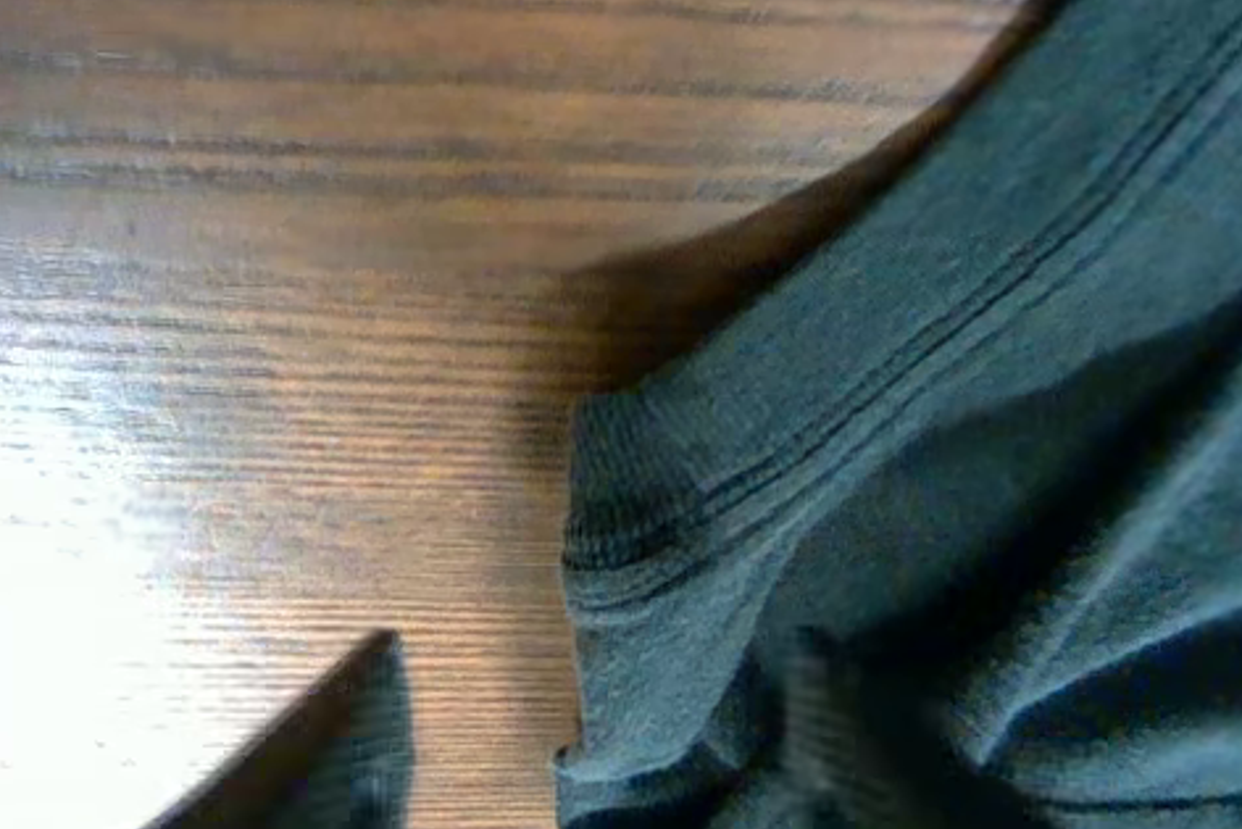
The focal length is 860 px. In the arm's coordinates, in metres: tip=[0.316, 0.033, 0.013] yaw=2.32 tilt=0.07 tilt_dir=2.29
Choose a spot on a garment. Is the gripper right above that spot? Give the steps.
Garment: at (1003, 567)
Where the gripper would land: (587, 561)
Error right in the image ≈ 0.061 m
Error up in the image ≈ -0.008 m
Image right, in the arm's axes = (cos(yaw), sin(yaw)) = (cos(2.32), sin(2.32)) = (-0.681, 0.732)
Image up, in the arm's axes = (-sin(yaw), cos(yaw)) = (-0.732, -0.681)
Move = error right * image right + error up * image up = 0.061 * (-0.681, 0.732) + (-0.008) * (-0.732, -0.681) = (-0.036, 0.050) m
Goal = tip + move = (0.316, 0.033) + (-0.036, 0.050) = (0.280, 0.083) m
Distance to move = sqrt((-0.036)^2 + 0.050^2) = 0.062 m
Lined up (within 0.02 m)? 0.062 >= 0.02, so no
